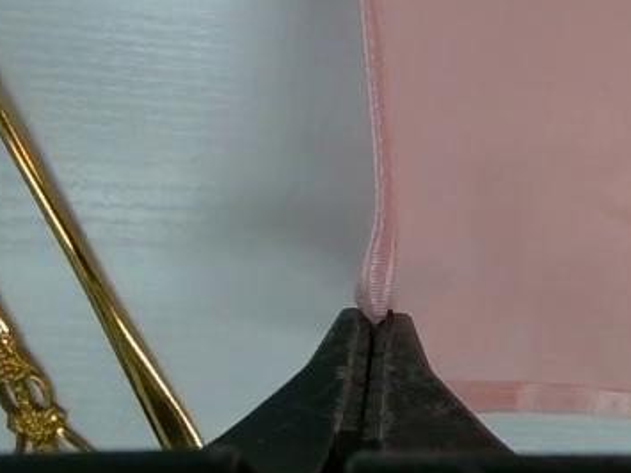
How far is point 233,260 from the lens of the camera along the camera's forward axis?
0.674ft

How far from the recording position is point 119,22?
18.4cm

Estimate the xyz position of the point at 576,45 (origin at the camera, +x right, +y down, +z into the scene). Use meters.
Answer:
(0.072, -0.053, 0.185)

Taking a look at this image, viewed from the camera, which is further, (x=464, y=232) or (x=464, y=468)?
(x=464, y=232)

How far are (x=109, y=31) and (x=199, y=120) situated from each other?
0.03m

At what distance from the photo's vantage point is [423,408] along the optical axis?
0.09 metres

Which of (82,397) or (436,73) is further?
(82,397)

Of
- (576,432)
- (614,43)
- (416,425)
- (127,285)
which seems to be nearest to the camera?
(416,425)

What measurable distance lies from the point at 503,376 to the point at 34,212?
148 mm

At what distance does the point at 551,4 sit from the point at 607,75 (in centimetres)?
2.6

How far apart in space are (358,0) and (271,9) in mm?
23

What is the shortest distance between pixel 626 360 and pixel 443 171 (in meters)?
0.09

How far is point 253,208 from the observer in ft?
0.66

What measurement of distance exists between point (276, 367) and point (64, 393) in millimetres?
63

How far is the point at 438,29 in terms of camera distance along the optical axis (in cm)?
18.4

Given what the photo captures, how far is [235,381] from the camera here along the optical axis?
0.717 feet

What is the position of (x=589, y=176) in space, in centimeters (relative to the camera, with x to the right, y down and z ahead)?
(8.1, -1.8, 19.7)

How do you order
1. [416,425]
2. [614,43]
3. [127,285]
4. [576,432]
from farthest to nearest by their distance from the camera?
[576,432]
[127,285]
[614,43]
[416,425]

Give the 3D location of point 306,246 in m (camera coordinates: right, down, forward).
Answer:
(-0.002, 0.003, 0.204)

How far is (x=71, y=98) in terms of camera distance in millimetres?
190

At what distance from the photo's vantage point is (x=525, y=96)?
0.621ft

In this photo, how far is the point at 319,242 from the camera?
0.669ft
